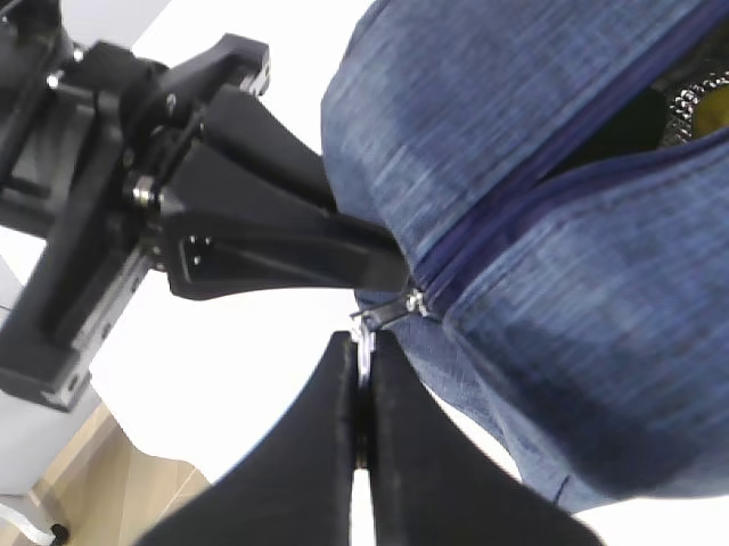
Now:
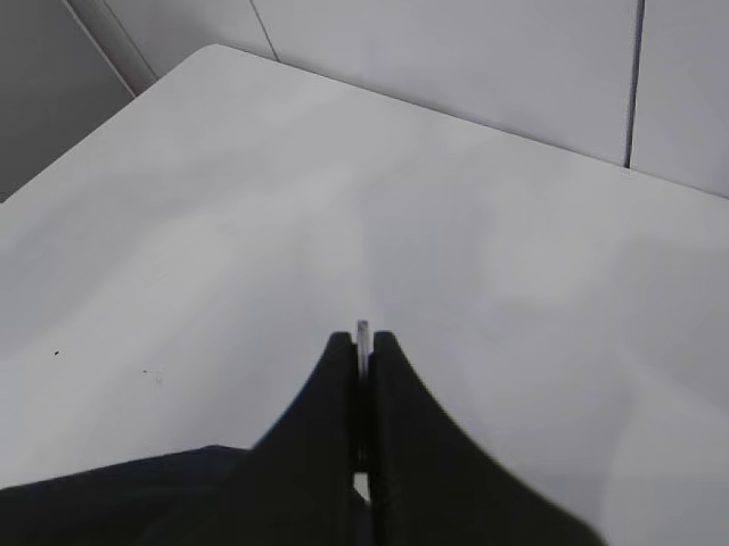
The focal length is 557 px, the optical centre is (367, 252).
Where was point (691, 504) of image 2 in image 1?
out of view
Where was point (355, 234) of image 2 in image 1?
out of view
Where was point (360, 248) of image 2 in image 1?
out of view
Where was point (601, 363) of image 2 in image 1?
out of view
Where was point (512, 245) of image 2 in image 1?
out of view
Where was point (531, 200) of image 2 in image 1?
out of view
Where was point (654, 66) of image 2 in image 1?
out of view
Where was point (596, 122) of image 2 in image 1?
out of view
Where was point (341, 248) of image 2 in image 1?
out of view
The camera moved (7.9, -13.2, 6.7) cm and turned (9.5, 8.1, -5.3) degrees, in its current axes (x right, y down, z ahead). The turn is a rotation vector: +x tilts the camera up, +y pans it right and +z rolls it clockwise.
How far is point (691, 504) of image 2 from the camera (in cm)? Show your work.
Match in image 1: out of view, so can't triangulate
Estimated depth ≈ 25.4 cm
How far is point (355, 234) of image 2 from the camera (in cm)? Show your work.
Match in image 1: out of view, so can't triangulate
Estimated depth ≈ 42.5 cm
